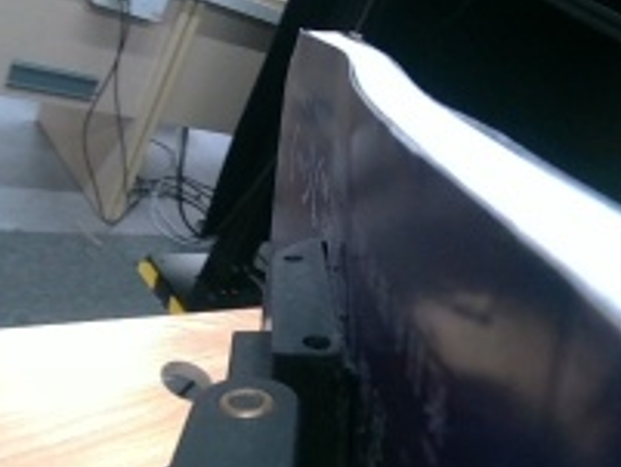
In the comparison between the spot at pixel [159, 140] and the spot at pixel [233, 242], the closer to the camera is the spot at pixel [233, 242].
From where the picture was taken, the spot at pixel [81, 224] is about 1.84 m away.
As the crow flies, the spot at pixel [233, 242] to the spot at pixel [190, 20] is 0.57 m.
The estimated distance from the spot at pixel [159, 140] to the spot at pixel [81, 224] is 0.43 m.
Of the spot at pixel [190, 20] and the spot at pixel [100, 403], the one with the larger depth is the spot at pixel [190, 20].
Of the spot at pixel [205, 456] and the spot at pixel [548, 51], the one in front from the camera's view is the spot at pixel [205, 456].
